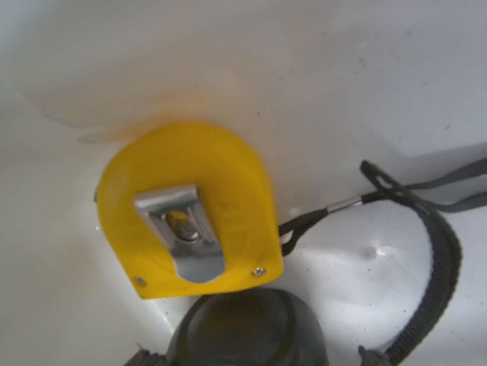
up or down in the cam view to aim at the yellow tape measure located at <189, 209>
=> up
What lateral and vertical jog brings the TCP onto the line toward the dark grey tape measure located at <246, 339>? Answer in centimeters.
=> left by 0 cm, up by 1 cm
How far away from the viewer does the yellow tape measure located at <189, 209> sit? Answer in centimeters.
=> 7 cm
